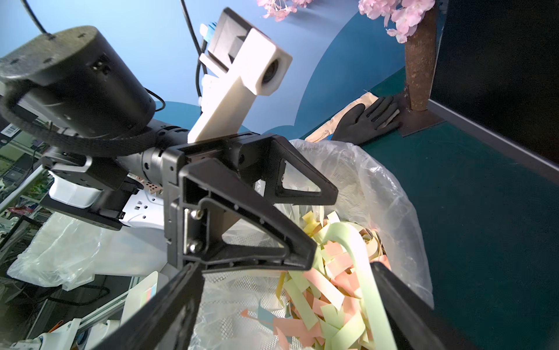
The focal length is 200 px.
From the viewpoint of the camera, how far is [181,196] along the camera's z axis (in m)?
0.114

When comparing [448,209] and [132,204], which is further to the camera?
[448,209]

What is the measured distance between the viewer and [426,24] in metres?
0.347

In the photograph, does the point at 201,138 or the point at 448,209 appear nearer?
the point at 201,138

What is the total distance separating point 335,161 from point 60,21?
65.8 centimetres

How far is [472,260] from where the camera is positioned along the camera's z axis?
1.029 feet

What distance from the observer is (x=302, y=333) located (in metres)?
0.287

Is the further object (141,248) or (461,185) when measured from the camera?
(141,248)

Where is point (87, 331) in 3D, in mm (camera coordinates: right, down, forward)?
(-701, 569, 712)

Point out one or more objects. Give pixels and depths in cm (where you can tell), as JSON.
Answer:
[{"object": "barcode label", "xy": [12, 131]}, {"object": "long curved strip", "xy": [357, 257], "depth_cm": 10.0}]

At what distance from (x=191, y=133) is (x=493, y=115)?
0.300 metres

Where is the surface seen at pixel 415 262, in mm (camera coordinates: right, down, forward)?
(94, 63, 135)

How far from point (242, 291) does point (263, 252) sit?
196mm

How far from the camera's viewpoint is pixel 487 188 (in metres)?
0.352

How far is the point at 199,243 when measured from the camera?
122 mm

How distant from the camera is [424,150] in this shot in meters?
0.447

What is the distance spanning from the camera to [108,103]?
122 mm

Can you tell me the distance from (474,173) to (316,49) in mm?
456
